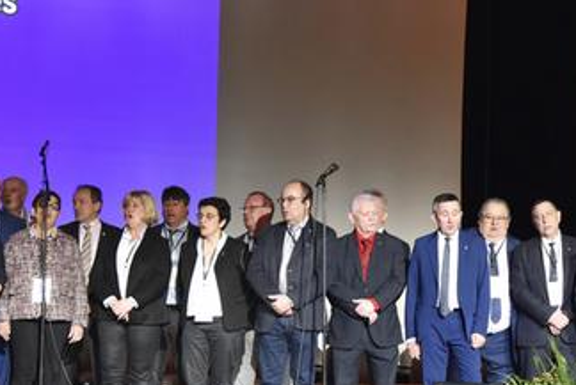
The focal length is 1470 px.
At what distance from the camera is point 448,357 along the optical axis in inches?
309

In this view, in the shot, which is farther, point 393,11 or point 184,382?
point 393,11

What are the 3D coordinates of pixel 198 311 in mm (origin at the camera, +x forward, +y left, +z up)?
(7569, 465, -617)

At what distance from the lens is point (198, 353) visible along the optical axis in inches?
299

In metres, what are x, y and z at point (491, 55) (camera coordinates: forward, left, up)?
(9.88, -1.36, 0.91)

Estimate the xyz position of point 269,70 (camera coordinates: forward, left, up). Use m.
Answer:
(9.50, 0.12, 0.79)

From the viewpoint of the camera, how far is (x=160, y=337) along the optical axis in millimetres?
7602

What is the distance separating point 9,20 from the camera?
9167 millimetres

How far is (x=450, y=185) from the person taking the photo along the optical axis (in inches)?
383

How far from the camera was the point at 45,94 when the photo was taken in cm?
917

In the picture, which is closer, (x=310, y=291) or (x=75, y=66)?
(x=310, y=291)

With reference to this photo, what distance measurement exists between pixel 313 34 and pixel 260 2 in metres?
0.40

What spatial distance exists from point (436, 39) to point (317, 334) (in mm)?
2627

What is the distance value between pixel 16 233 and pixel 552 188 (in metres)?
3.77

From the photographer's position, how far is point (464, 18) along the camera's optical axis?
9.73 metres

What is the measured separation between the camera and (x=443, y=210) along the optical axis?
7778 mm

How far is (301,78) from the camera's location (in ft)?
31.3

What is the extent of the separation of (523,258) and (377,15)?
246 centimetres

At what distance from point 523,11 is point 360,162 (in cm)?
150

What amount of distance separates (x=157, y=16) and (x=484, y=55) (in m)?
2.21
